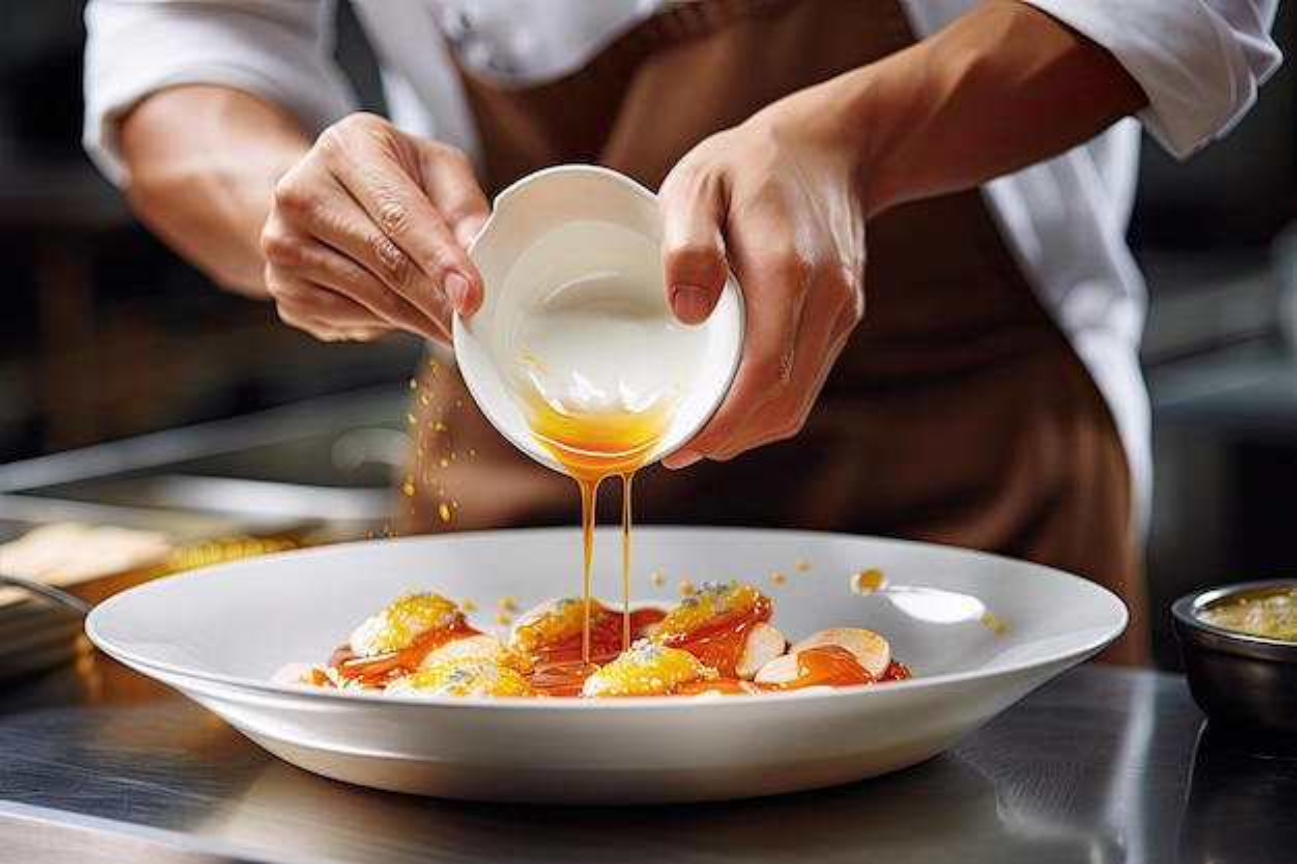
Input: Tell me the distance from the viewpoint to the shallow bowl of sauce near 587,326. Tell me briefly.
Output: Depth: 33.8 in.
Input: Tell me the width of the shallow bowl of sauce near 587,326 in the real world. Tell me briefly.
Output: Something like 3.7 in.
